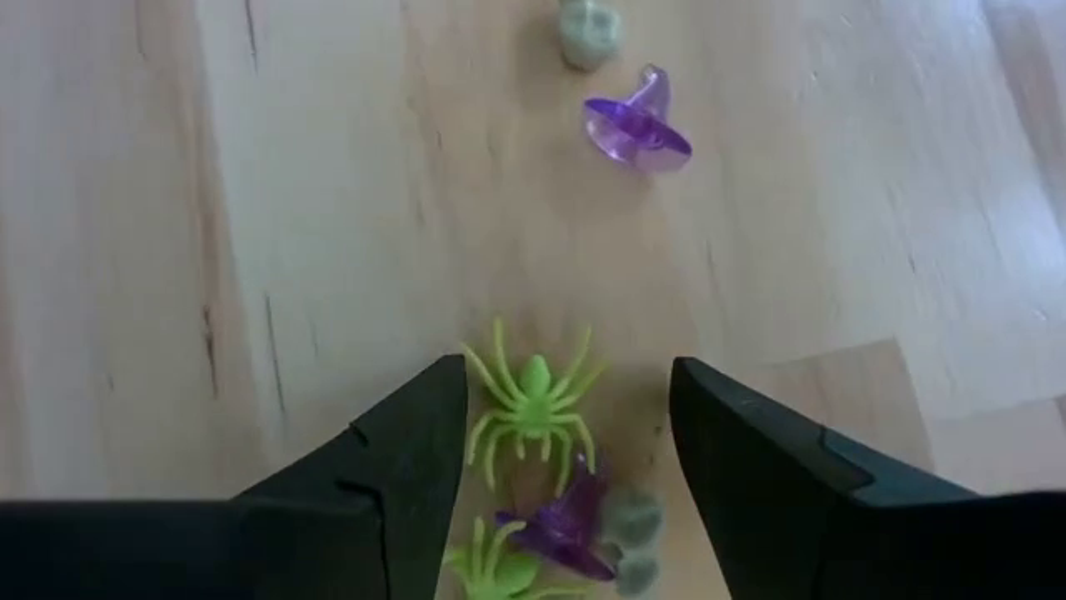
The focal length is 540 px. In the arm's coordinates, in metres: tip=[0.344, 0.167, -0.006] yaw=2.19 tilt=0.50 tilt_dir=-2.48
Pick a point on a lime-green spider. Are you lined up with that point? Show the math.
Lime-green spider: at (533, 409)
Going straight down, the gripper lands at: (581, 389)
Gap right in the picture ≈ -0.010 m
Gap up in the picture ≈ -0.004 m
Picture right, in the arm's axes = (cos(yaw), sin(yaw)) = (cos(2.19), sin(2.19)) = (-0.580, 0.814)
Picture up, in the arm's axes = (-sin(yaw), cos(yaw)) = (-0.814, -0.580)
Move = gap right × picture right + gap up × picture up = -0.010 × (-0.580, 0.814) + (-0.004) × (-0.814, -0.580) = (0.009, -0.006) m
Target = tip + move = (0.344, 0.167) + (0.009, -0.006) = (0.353, 0.161) m
Length of the move = √(0.009² + (-0.006)²) = 0.011 m
Lined up (within 0.02 m)? 0.011 < 0.02, so yes
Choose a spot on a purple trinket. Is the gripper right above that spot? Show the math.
Purple trinket: at (637, 130)
Going straight down, the gripper lands at: (581, 389)
Gap right in the picture ≈ 0.012 m
Gap up in the picture ≈ 0.055 m
Picture right, in the arm's axes = (cos(yaw), sin(yaw)) = (cos(2.19), sin(2.19)) = (-0.580, 0.814)
Picture up, in the arm's axes = (-sin(yaw), cos(yaw)) = (-0.814, -0.580)
Move = gap right × picture right + gap up × picture up = 0.012 × (-0.580, 0.814) + 0.055 × (-0.814, -0.580) = (-0.052, -0.022) m
Target = tip + move = (0.344, 0.167) + (-0.052, -0.022) = (0.292, 0.145) m
Length of the move = √((-0.052)² + (-0.022)²) = 0.056 m
Lined up (within 0.02 m)? 0.056 ≥ 0.02, so no
